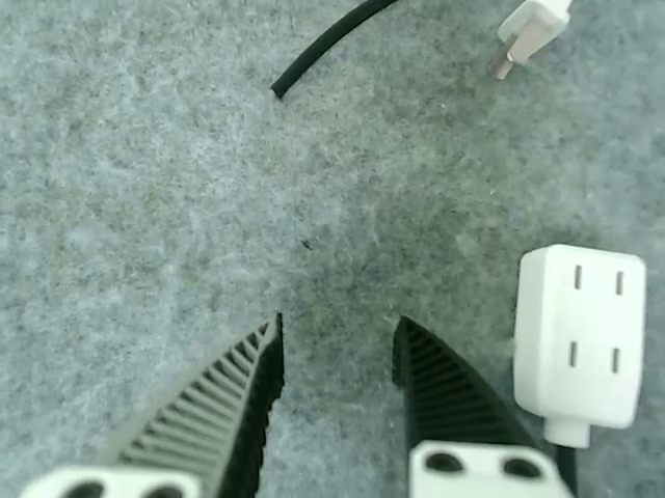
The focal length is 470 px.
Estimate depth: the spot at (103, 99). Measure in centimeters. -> 13.6 cm
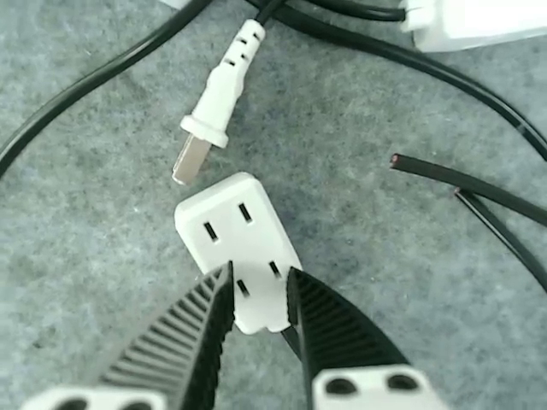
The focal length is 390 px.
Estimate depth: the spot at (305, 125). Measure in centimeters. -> 11.5 cm
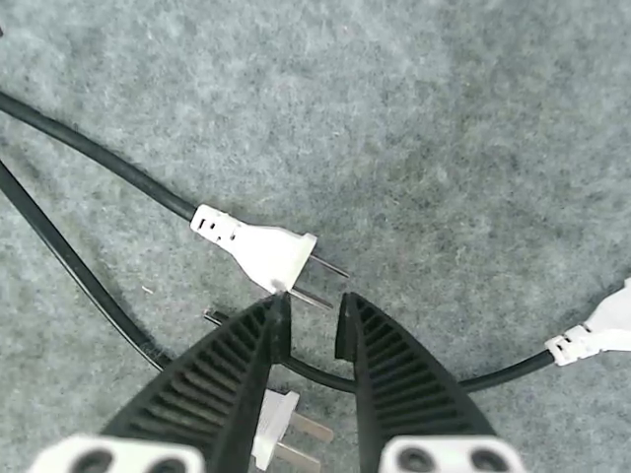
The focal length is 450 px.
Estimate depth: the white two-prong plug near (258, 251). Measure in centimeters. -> 14.3 cm
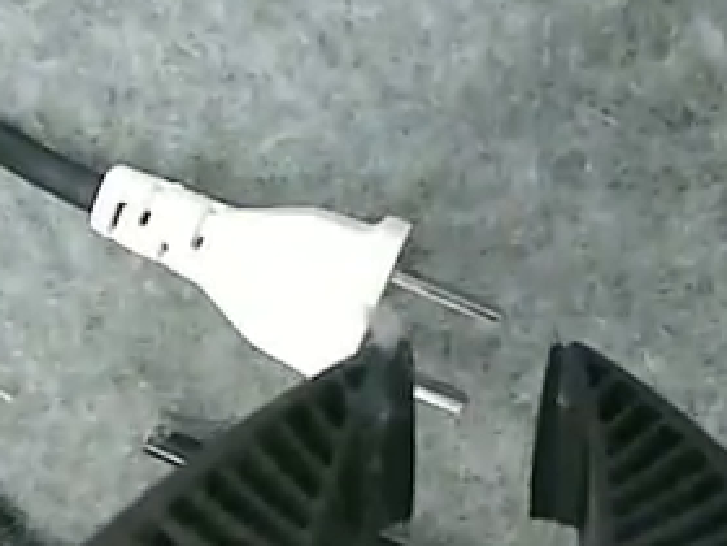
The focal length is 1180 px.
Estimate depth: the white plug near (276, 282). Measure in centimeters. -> 15.1 cm
